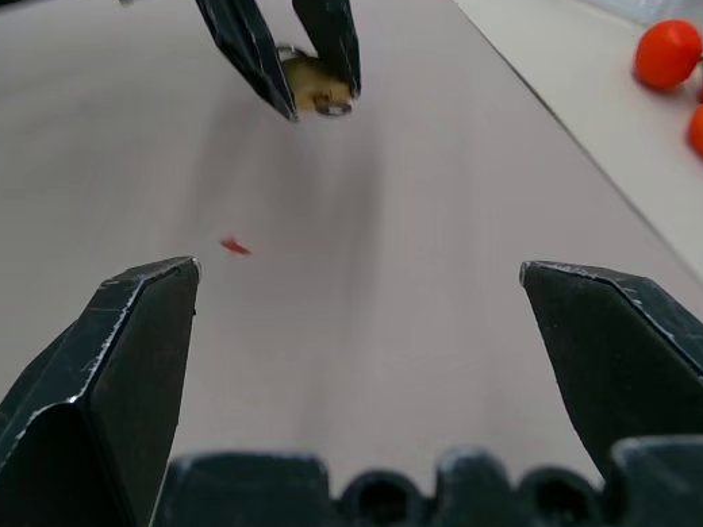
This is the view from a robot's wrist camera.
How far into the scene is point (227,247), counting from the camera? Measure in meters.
0.242 m
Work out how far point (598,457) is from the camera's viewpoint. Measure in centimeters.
8.2 cm
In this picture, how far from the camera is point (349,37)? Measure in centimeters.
19.0 cm
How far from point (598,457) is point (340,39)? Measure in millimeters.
159 mm
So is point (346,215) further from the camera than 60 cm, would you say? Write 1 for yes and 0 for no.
0
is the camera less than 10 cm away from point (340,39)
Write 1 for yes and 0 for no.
0
